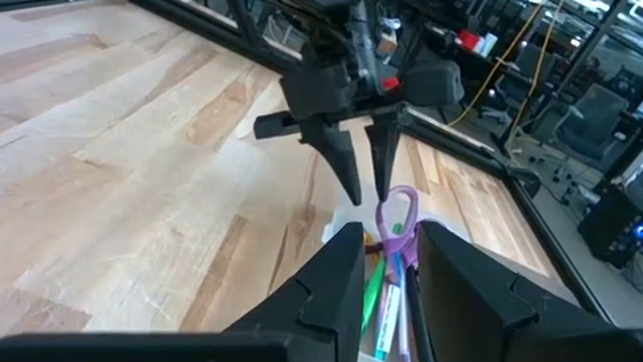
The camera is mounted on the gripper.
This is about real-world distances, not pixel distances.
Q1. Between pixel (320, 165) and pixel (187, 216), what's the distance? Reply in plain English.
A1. The distance is about 0.206 m.

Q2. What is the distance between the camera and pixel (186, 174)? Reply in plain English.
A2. Its depth is about 0.387 m.

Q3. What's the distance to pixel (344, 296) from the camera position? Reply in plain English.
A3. 0.069 m or so.

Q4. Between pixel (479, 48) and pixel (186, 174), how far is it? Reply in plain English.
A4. Best guess: 3.549 m.

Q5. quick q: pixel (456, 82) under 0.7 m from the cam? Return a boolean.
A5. True

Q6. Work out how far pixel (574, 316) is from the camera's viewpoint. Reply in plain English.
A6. Roughly 0.057 m.

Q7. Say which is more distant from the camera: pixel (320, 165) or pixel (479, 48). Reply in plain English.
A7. Looks like pixel (479, 48).

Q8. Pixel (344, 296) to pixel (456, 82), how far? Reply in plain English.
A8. About 0.282 m, straight-line.

